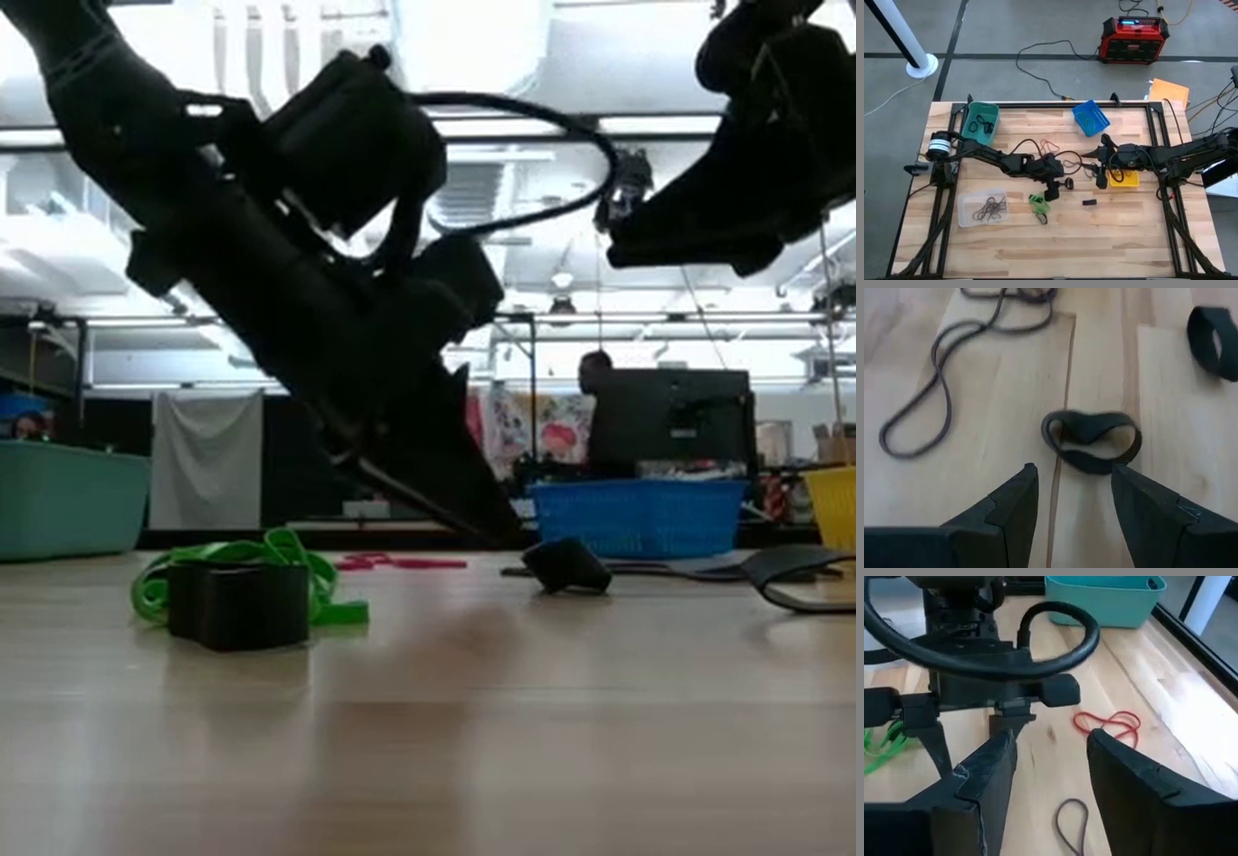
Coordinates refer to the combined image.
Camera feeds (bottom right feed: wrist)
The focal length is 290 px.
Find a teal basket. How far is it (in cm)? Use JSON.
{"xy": [1101, 591], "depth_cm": 45.9}
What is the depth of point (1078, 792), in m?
0.278
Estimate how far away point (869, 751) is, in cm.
29.6
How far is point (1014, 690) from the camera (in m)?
0.218
